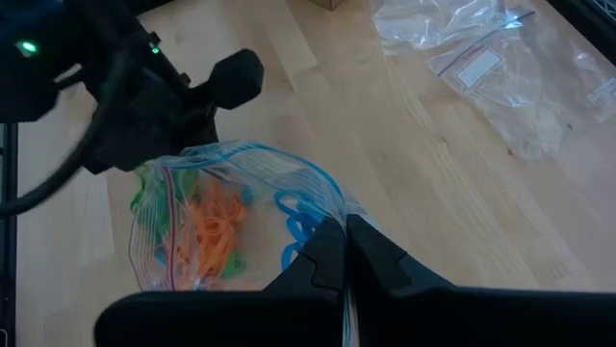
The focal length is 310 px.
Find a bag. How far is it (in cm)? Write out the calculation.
Location: (540, 86)
Endpoints: (488, 33), (581, 128)
Span in the image = √((581 − 488)² + (128 − 33)²) = 133 px
Actual span ≈ 15.0 cm
Depth = focal length × actual span ÷ span in the image = 310 × 15.0 ÷ 133 = 35.0 cm
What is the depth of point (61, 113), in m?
0.433
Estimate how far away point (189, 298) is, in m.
0.036
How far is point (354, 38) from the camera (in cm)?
41.0
